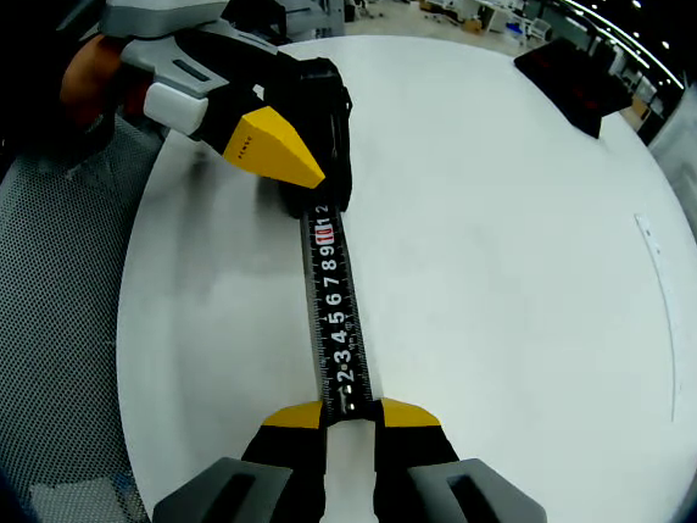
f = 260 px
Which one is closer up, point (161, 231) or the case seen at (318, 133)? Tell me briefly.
The case seen at (318, 133) is nearer the lens.
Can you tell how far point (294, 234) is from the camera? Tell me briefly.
Estimated at 0.165 metres.
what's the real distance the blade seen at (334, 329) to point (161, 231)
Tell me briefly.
It comes to 0.170 metres.
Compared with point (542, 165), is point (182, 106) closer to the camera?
yes
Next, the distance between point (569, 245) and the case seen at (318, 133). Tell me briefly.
Just about 0.207 metres.
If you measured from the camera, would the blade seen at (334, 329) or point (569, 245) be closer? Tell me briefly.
The blade seen at (334, 329) is nearer.
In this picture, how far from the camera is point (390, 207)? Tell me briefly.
It's roughly 0.170 metres from the lens.
